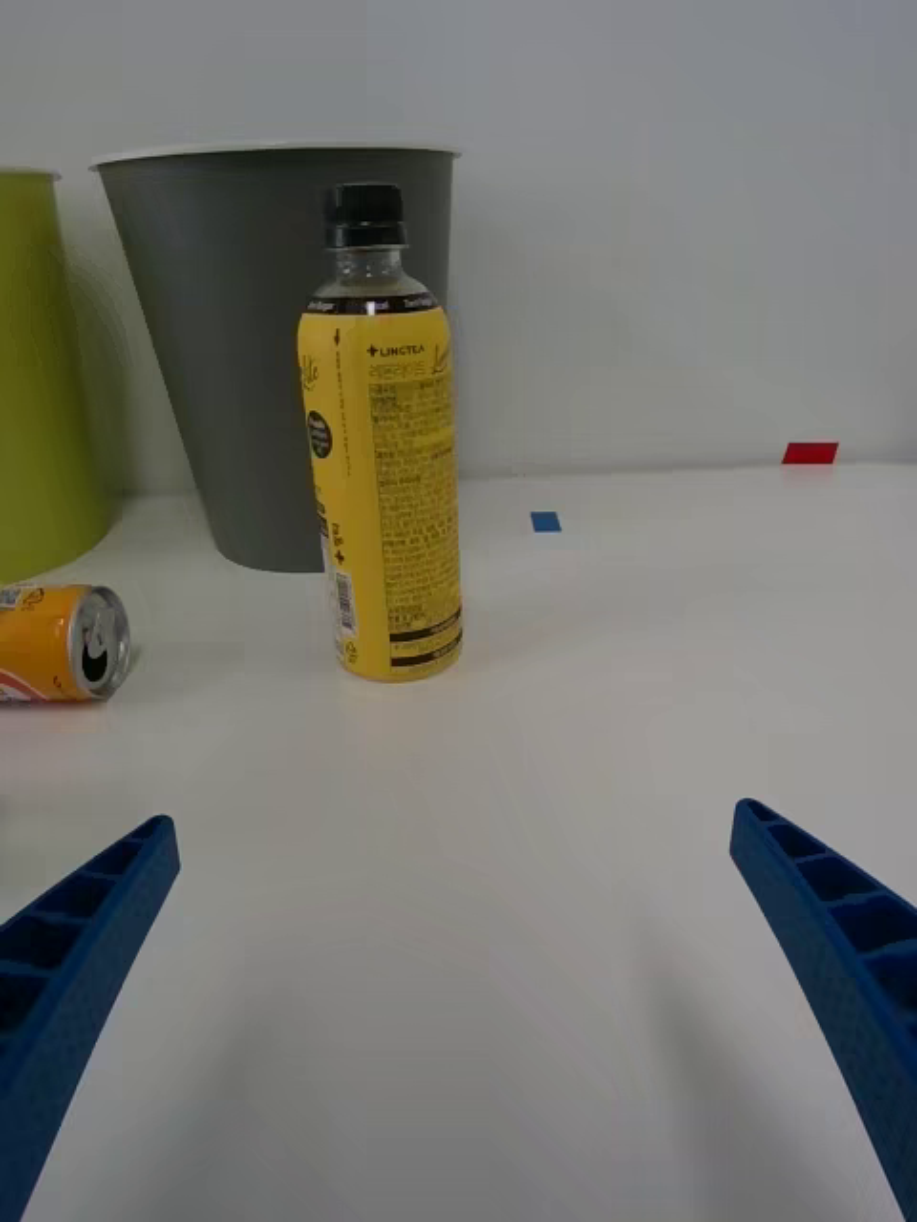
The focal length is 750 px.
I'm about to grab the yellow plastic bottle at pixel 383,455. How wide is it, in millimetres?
60 mm
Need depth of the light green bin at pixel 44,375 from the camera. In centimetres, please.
Its depth is about 46 cm.
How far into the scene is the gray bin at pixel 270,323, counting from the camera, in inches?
About 15 in.
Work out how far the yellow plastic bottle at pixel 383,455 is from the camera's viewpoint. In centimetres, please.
Depth: 30 cm.
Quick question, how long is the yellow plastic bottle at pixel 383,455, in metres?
around 0.20 m
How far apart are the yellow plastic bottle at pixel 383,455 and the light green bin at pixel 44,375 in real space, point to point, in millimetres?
Best guess: 285 mm.
